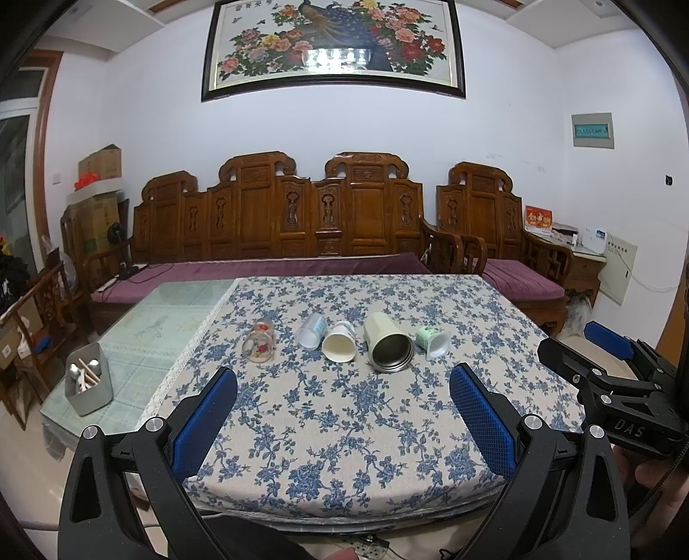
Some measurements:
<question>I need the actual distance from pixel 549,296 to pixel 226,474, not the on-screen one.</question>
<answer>153.5 cm</answer>
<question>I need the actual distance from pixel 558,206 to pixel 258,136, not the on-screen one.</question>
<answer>233.5 cm</answer>
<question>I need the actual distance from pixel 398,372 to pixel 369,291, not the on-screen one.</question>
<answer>39.7 cm</answer>
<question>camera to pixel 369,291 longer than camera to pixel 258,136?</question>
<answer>nope</answer>
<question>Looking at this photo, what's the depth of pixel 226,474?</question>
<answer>29.4 cm</answer>
